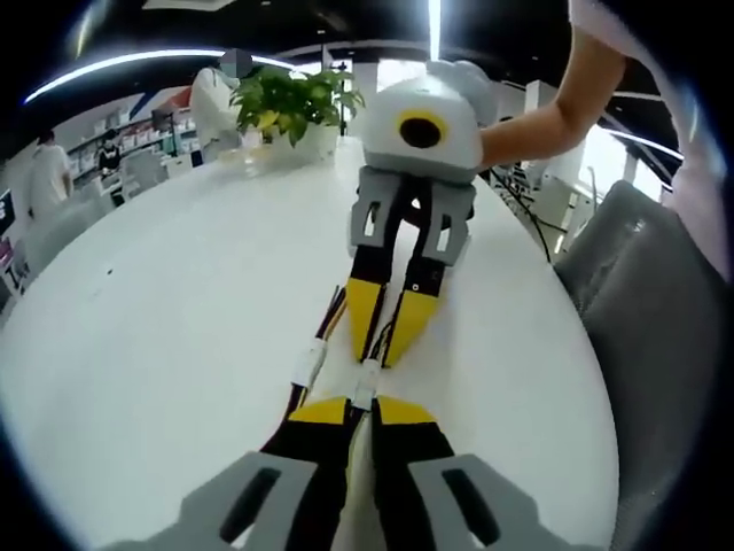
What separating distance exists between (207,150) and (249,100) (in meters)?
0.891

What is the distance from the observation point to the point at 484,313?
18.6 centimetres

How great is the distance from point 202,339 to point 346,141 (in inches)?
54.08

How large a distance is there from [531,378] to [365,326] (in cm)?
12.7

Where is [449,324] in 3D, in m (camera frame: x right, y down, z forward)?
(0.064, 0.030, 0.177)

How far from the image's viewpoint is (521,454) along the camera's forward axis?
0.305 feet

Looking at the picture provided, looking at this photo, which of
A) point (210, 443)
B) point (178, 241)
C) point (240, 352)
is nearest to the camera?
point (210, 443)

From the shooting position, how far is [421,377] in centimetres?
14.0

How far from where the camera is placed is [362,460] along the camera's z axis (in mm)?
98

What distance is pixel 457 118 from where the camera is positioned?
103mm

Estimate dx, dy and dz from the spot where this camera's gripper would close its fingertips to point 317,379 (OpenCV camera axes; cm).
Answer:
(-2.7, 0.6, 1.2)

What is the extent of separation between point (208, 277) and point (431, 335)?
21.4 cm

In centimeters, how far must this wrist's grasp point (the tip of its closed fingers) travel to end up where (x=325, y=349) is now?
3.8

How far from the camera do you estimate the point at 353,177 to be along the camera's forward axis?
0.509 meters

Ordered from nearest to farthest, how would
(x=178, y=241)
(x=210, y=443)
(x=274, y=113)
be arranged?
1. (x=210, y=443)
2. (x=178, y=241)
3. (x=274, y=113)

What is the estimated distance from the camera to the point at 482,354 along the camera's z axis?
15.4cm

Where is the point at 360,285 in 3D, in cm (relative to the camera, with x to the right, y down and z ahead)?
(-0.3, 0.0, 14.6)

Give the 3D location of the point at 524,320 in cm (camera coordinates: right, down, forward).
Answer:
(14.1, 3.1, 18.1)

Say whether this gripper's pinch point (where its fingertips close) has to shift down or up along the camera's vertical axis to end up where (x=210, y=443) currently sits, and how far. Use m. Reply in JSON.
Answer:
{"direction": "down", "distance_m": 0.038}

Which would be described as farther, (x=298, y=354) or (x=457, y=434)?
(x=298, y=354)

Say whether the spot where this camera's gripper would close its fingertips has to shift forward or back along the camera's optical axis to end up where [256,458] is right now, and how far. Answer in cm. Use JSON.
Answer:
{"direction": "back", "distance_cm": 7.4}

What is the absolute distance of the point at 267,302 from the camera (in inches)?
7.29

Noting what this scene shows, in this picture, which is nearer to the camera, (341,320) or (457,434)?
(457,434)

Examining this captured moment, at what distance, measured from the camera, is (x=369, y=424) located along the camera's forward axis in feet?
0.368

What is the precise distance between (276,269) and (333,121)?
564mm

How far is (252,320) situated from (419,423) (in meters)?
0.139
